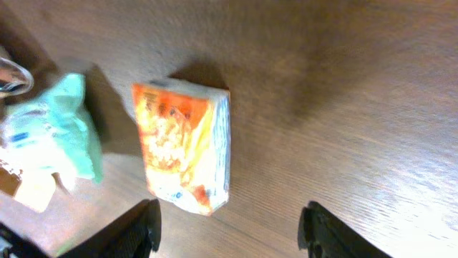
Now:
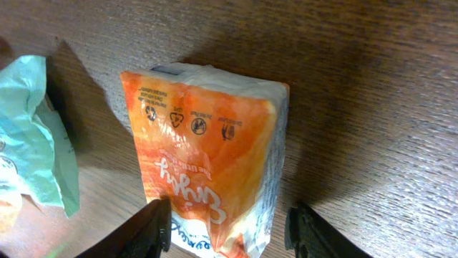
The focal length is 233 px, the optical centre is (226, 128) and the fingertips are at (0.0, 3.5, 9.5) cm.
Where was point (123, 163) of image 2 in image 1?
[133, 148]
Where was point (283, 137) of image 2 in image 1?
[227, 122]
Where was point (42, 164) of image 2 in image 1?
[79, 147]
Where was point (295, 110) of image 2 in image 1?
[236, 106]
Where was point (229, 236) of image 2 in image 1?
[193, 184]
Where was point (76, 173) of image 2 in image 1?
[101, 155]
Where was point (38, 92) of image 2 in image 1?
[79, 98]
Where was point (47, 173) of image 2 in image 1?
[82, 153]
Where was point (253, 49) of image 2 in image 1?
[210, 70]
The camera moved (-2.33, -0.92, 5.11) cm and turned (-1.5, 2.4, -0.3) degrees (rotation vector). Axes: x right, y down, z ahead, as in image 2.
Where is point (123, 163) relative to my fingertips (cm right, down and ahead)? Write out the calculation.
Match in image 1: (133, 148)
Lens distortion: small
Corrected for the turn = (133, 148) rotated by (1.5, -2.4, 0.3) degrees = (122, 142)
Disparity in y = 142 - 163 = -21 px
Pixels from centre = 142 - 128 = 14 px
Depth = (focal length × move down - pixels from centre × move ahead) / disparity = (233 × (-0.92) - 14 × 5.11) / (-21) = (-214.36 - 71.54) / (-21) = -285.9 / (-21) = 13.6 cm
Right of the camera = (x - centre x) × depth / focal length = (123 - 226) × 13.6 / 233 = -6.0 cm
Down from the camera = (y - centre y) × depth / focal length = (163 - 128) × 13.6 / 233 = 2.0 cm
From the fingertips = (right, down, depth) - fingertips = (-6.0, 2.0, 13.6) - (0.0, 3.5, 9.5) = (-6.0, -1.5, 4.1) cm
Between the fingers? no
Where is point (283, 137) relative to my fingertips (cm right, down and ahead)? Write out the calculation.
Match in image 1: (227, 122)
Lens distortion: small
Corrected for the turn = (227, 122) rotated by (1.5, -2.4, 0.3) degrees = (217, 116)
Disparity in x = 217 - 283 = -66 px
Pixels from centre = 217 - 226 = -9 px
Depth = (focal length × move right - pixels from centre × move ahead) / disparity = (233 × (-2.33) - (-9) × 5.11) / (-66) = (-542.89 - (-45.99)) / (-66) = -496.9 / (-66) = 7.5 cm
Right of the camera = (x - centre x) × depth / focal length = (283 - 226) × 7.5 / 233 = 1.8 cm
Down from the camera = (y - centre y) × depth / focal length = (137 - 128) × 7.5 / 233 = 0.3 cm
From the fingertips = (right, down, depth) - fingertips = (1.8, 0.3, 7.5) - (0.0, 3.5, 9.5) = (1.8, -3.2, -2.0) cm
Between the fingers? no
